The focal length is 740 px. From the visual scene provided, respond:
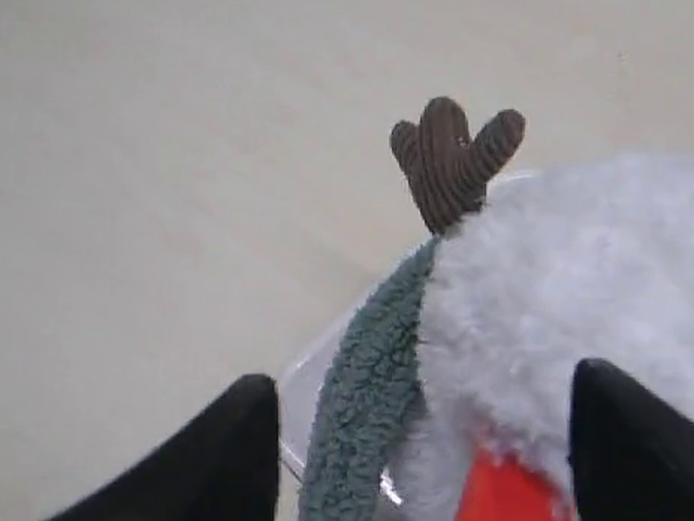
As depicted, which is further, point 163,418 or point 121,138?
point 121,138

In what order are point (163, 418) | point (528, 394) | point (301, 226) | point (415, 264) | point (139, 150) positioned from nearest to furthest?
point (528, 394), point (415, 264), point (163, 418), point (301, 226), point (139, 150)

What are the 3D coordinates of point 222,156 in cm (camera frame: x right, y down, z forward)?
(-7.4, -6.2, 44.5)

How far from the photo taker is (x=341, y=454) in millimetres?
241

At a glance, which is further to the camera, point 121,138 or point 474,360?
point 121,138

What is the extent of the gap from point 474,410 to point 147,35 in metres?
0.433

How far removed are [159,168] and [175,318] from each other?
0.107 metres

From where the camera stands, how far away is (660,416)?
0.093m

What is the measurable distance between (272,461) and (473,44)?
0.392 m

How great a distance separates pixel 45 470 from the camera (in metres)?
0.353

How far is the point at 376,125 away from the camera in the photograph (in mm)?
439

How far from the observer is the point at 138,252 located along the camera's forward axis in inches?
16.32

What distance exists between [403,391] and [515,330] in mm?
82

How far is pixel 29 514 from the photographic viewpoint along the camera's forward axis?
1.124 ft

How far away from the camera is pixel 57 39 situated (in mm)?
533

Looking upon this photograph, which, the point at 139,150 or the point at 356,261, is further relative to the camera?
the point at 139,150

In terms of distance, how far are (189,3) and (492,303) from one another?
438mm

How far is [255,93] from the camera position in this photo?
1.546 feet

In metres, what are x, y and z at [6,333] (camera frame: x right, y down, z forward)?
(-0.176, 0.037, 0.399)

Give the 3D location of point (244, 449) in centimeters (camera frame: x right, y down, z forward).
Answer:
(-1.4, 2.7, 10.6)

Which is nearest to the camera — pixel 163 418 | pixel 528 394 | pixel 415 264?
pixel 528 394

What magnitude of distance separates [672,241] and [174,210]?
320mm

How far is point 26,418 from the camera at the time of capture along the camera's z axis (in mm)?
369
